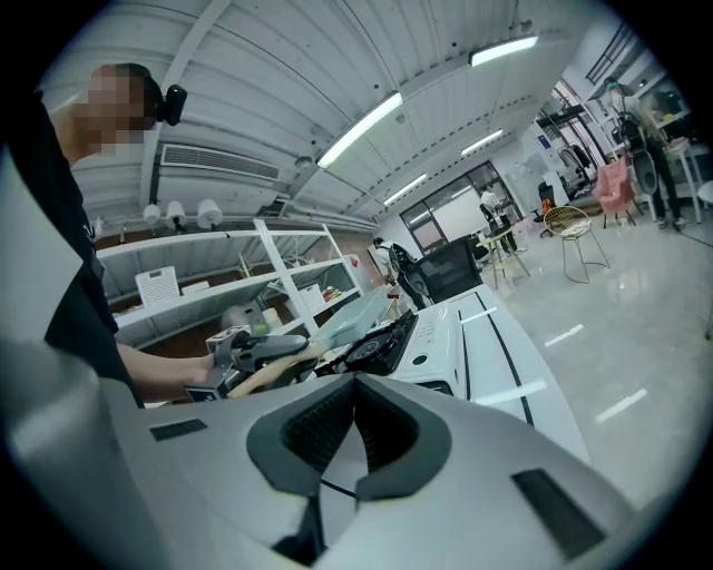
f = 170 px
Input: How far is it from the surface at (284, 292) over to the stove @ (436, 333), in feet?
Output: 4.3 feet
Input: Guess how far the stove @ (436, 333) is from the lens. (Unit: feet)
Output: 0.9 feet
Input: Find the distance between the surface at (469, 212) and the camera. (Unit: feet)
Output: 12.4 feet
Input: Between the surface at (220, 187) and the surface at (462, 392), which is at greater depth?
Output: The surface at (220, 187)
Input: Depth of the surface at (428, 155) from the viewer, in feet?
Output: 9.5 feet
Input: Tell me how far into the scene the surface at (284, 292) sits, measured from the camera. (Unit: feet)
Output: 4.4 feet
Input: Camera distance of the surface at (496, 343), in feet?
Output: 0.9 feet
